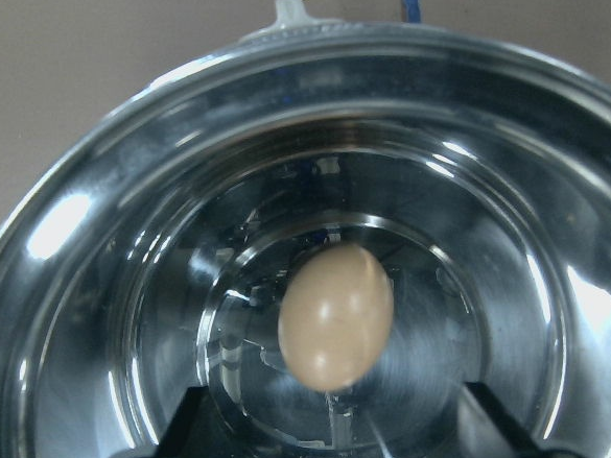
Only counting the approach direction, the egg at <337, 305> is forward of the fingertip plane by 3.8cm.
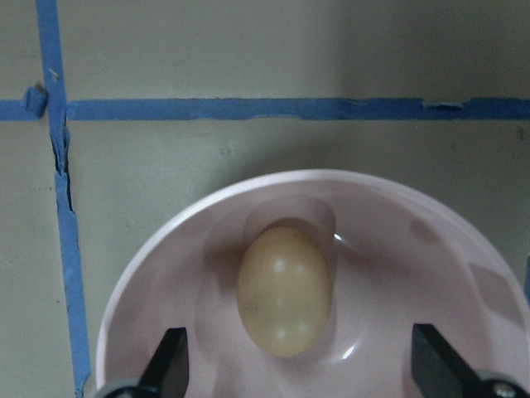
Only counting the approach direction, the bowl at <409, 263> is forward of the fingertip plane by 0.8cm.
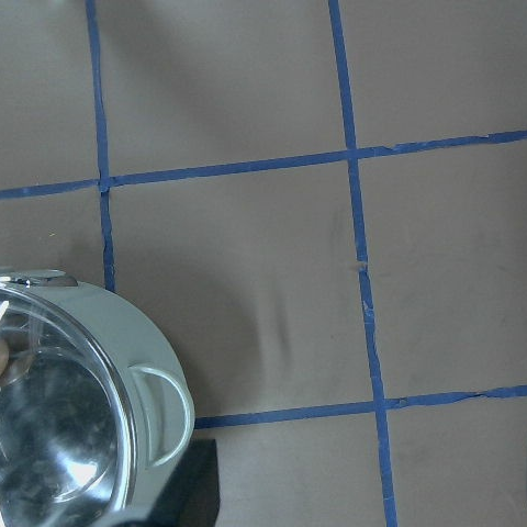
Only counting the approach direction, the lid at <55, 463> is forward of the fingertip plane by 26.1cm.
